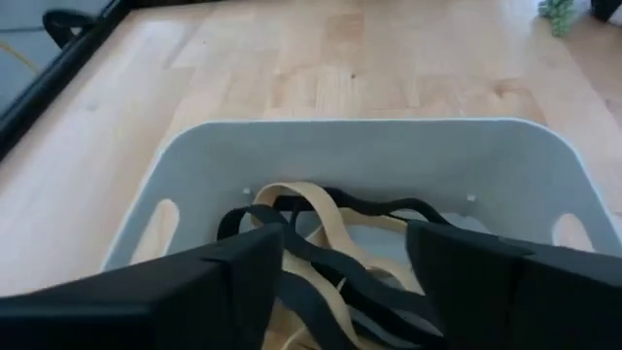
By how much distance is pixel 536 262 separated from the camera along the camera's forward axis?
6.0 cm

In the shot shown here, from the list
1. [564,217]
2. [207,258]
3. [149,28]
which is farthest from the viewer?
[149,28]

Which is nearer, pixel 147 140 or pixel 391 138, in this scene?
pixel 391 138

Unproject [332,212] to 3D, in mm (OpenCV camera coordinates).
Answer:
(12, 20, 188)

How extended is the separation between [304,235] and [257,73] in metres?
0.200

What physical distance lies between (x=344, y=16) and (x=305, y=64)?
99 mm

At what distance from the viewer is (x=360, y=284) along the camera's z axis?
158 mm

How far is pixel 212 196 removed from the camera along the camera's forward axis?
7.63 inches

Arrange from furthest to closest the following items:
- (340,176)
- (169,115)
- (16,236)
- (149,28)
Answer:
1. (149,28)
2. (169,115)
3. (16,236)
4. (340,176)

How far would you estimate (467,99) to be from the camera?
0.881 ft

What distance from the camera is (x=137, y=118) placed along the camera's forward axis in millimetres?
314

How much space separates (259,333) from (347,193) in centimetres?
12.4

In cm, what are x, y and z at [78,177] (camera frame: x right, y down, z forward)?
(-20.9, -0.1, 27.6)

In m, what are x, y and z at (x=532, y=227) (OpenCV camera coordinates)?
(0.108, 0.024, 0.153)

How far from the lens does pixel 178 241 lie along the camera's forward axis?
0.173 meters

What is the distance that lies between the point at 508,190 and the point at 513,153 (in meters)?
0.022

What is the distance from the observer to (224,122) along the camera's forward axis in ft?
0.555

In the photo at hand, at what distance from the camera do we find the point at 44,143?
1.020ft

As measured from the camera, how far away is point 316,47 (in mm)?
344

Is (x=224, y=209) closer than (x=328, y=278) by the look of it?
No

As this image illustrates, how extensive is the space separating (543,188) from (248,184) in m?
0.162

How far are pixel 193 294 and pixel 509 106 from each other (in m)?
0.286

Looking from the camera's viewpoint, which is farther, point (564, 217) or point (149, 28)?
point (149, 28)
